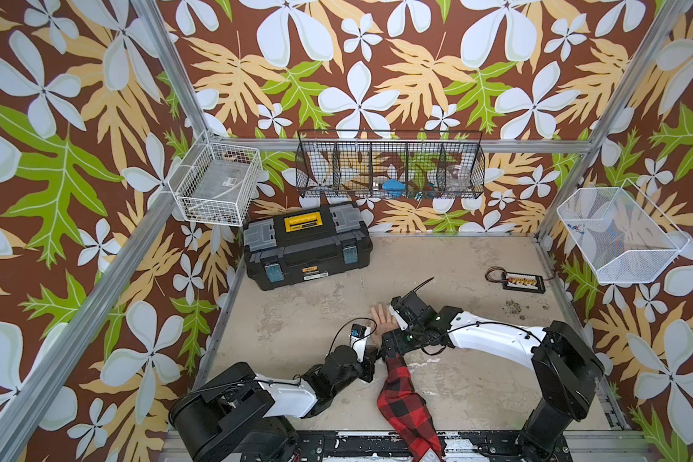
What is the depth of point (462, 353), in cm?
92.6
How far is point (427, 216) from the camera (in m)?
1.209
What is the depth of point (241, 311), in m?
1.018
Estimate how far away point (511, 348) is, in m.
0.518
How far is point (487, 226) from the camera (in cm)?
125.0
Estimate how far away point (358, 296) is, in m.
1.055
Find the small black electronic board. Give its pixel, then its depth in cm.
(517, 281), 106.8 cm
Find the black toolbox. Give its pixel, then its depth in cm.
(294, 245), 96.6 cm
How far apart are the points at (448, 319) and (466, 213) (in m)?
0.676
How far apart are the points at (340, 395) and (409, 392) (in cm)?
19.3
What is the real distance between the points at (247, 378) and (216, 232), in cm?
69.1
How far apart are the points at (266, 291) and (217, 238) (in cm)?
24.4
